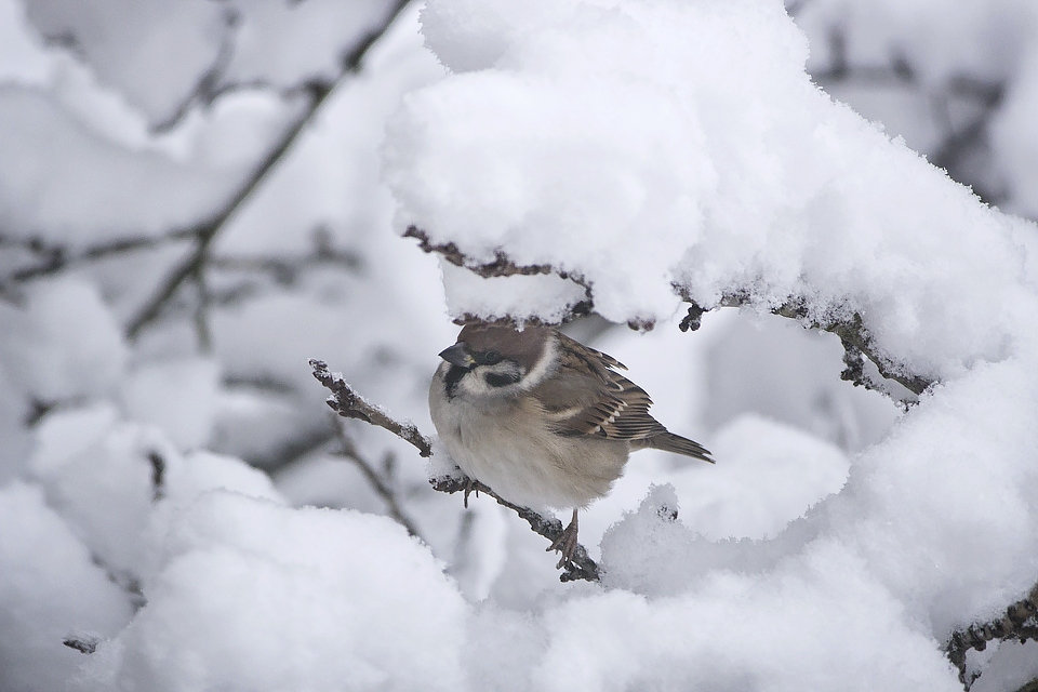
- the small bird @ (542, 417) measured width (m): 0.073
